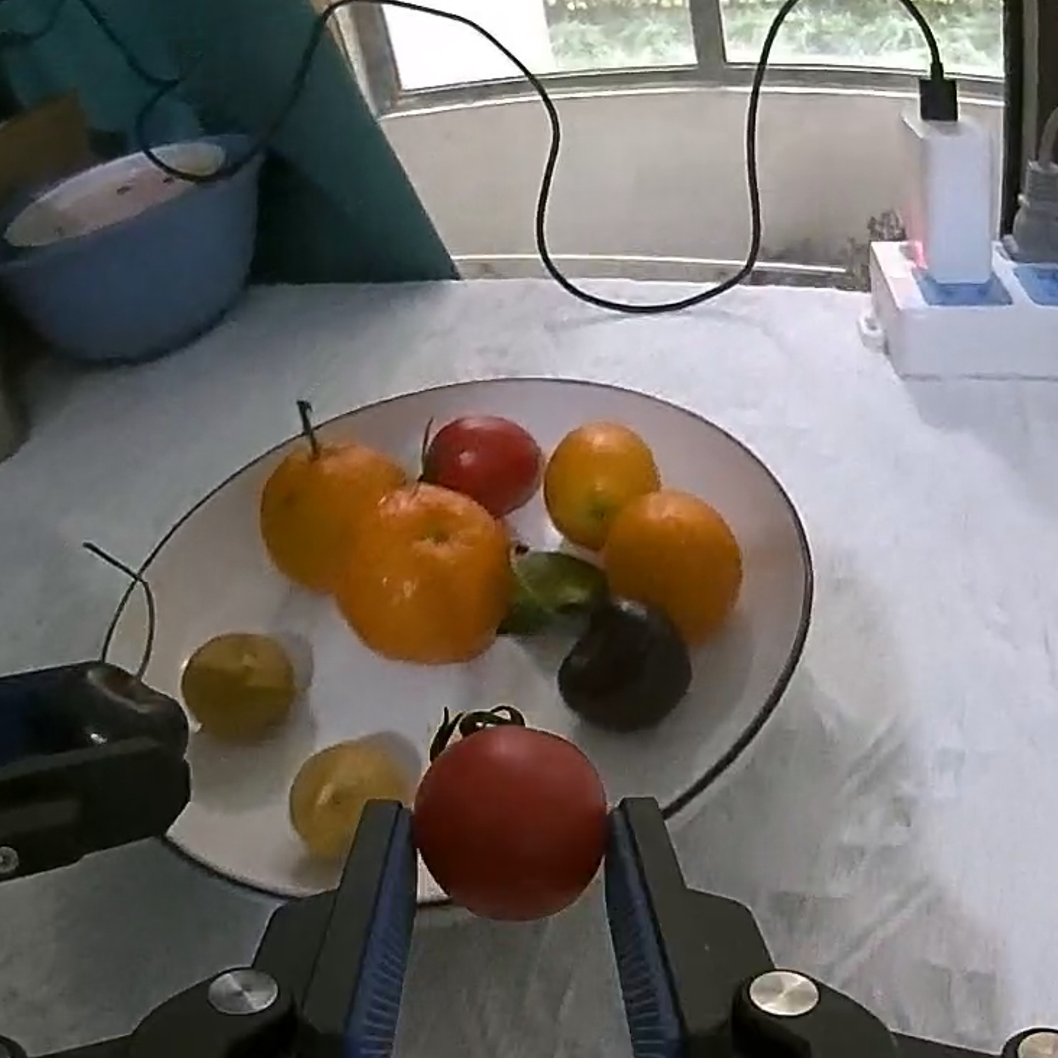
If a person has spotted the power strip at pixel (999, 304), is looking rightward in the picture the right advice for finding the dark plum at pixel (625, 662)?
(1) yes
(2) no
(2) no
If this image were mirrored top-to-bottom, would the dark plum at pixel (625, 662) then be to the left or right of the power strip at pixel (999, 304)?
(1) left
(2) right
(1) left
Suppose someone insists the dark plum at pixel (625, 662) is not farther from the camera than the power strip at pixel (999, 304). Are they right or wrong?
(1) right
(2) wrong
(1) right
